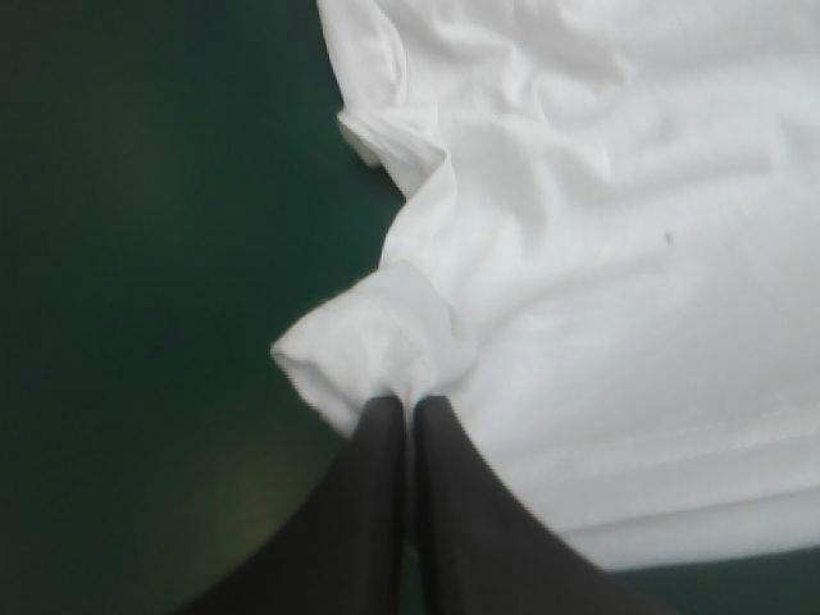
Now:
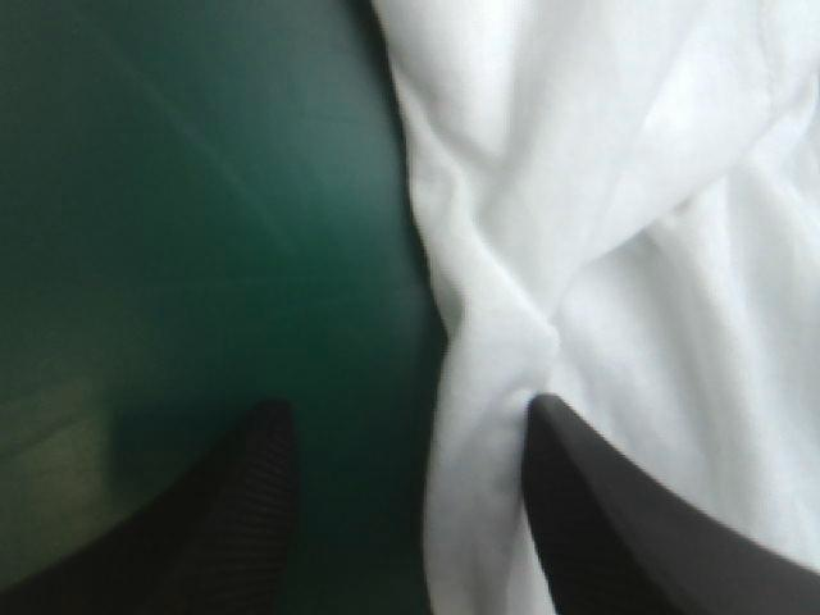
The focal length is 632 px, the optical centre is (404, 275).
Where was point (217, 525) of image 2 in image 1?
on the gripper
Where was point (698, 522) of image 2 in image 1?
on the gripper
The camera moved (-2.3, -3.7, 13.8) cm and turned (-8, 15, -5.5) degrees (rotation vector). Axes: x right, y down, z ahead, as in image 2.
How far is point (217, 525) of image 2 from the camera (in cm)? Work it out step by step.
Match in image 1: it moves with the camera, so can't triangulate
Depth by eye ≈ 7.7 cm
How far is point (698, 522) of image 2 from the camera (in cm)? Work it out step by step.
Match in image 1: it moves with the camera, so can't triangulate
Depth by eye ≈ 7.5 cm
